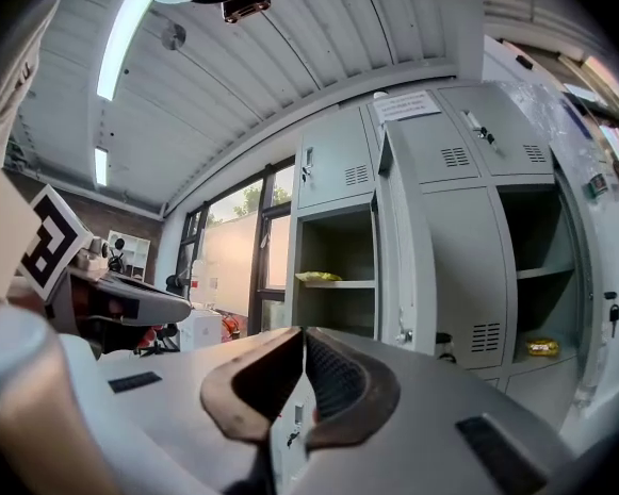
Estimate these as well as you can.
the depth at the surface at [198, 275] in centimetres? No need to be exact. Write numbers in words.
One hundred twenty-two centimetres
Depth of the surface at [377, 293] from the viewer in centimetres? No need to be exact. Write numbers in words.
Thirty-five centimetres
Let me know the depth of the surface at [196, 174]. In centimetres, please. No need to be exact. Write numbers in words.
Two hundred forty-five centimetres
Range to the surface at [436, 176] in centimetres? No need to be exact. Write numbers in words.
Thirty-three centimetres
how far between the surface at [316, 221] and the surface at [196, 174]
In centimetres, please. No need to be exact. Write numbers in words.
Three hundred eleven centimetres
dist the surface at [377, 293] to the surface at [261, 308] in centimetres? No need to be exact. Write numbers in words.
One hundred forty-three centimetres
